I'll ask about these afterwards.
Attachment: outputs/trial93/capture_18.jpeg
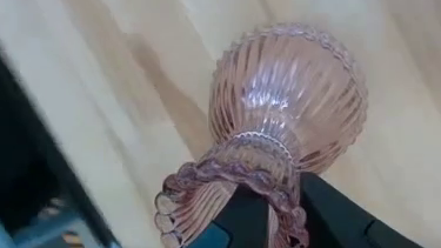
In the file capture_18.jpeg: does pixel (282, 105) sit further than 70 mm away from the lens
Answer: Yep
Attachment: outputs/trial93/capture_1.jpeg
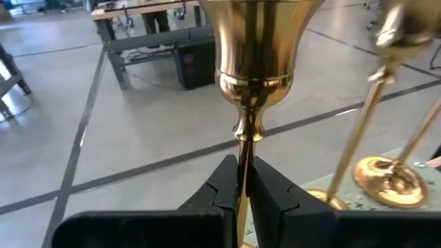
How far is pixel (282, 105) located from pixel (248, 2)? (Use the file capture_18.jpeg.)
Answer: Roughly 87 mm
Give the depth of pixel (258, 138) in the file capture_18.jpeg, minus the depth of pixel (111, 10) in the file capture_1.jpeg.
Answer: -2029 mm
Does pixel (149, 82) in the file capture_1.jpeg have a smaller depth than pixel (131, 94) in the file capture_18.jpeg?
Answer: Nope
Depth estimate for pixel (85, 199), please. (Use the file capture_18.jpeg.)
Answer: Roughly 290 mm
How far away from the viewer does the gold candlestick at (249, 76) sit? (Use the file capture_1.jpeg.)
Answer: Roughly 76 mm
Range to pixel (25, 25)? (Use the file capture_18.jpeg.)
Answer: Roughly 264 mm
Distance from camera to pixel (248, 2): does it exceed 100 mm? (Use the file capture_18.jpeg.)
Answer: Yep
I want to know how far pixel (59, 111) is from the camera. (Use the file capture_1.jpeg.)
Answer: Roughly 2341 mm
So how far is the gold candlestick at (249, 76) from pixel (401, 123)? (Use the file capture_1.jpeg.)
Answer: Roughly 2278 mm
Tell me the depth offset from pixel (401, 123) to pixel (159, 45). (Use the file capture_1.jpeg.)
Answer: Roughly 780 mm
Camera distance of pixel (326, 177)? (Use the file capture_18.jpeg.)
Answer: Roughly 200 mm
